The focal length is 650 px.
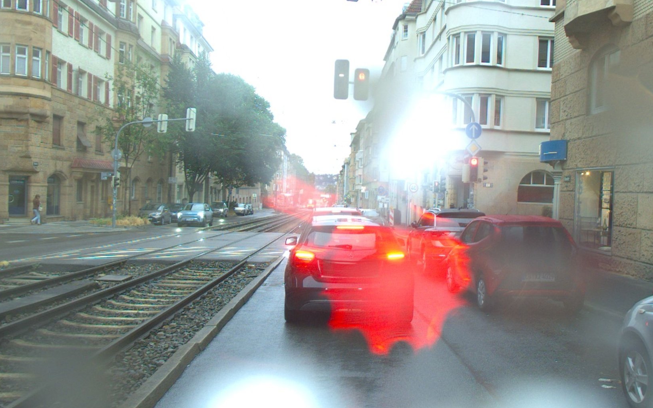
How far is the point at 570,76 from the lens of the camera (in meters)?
18.7

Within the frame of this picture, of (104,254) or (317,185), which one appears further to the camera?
(104,254)

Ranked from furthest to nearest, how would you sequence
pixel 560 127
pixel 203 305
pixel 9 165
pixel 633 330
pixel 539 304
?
pixel 9 165
pixel 560 127
pixel 203 305
pixel 539 304
pixel 633 330

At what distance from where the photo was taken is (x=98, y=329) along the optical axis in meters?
8.79

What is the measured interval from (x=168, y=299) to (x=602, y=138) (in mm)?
11442

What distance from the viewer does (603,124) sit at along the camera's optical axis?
643 inches

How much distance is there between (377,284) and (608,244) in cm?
997

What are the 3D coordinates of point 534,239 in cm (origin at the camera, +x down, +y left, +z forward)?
(57, -349, 1070)

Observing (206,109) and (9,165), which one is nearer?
(9,165)

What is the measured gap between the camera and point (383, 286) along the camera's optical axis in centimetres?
837

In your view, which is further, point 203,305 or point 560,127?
point 560,127

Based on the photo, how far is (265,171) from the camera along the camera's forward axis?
7870 cm

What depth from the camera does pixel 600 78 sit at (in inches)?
684

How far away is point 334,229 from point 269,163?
71.0 meters

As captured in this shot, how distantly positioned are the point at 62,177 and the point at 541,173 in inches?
1160

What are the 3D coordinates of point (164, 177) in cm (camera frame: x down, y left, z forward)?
(-246, 1582, 6347)

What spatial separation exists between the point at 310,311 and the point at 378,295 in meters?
0.91

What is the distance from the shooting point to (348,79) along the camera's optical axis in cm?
2263

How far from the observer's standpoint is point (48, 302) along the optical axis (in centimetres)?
1001

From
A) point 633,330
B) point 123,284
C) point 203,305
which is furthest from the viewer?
point 123,284

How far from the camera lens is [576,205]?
17.9m

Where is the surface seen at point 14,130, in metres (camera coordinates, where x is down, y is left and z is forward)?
(-3.76, 16.67, 35.09)

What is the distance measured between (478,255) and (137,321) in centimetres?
540
